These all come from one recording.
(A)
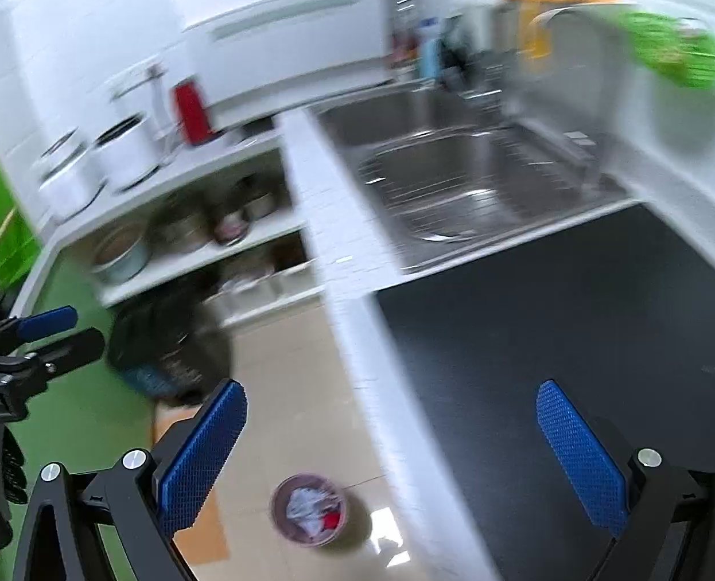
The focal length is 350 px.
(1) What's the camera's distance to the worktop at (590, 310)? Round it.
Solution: 31cm
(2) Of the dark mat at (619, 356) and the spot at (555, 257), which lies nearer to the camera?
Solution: the dark mat at (619, 356)
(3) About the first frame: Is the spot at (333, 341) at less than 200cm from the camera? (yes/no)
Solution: yes
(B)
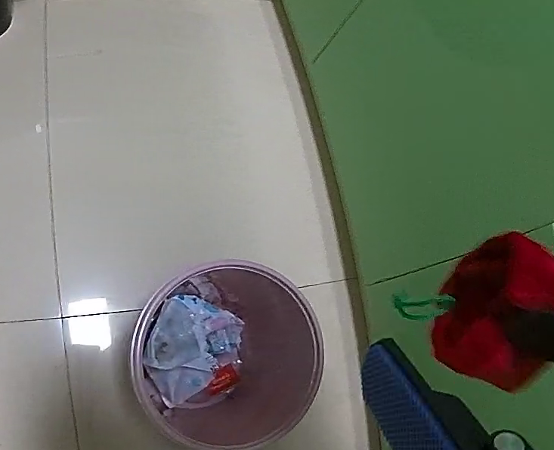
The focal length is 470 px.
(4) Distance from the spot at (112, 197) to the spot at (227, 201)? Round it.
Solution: 18cm
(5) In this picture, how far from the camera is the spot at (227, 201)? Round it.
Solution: 74cm
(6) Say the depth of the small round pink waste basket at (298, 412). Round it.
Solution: 48cm
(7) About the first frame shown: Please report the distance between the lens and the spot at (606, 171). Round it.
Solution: 47cm
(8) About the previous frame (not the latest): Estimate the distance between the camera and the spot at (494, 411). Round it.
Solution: 26cm
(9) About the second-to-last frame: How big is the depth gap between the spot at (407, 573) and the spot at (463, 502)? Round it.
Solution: 54cm
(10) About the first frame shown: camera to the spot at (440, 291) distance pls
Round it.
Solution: 36cm
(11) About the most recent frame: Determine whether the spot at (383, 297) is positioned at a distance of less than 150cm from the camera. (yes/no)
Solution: yes
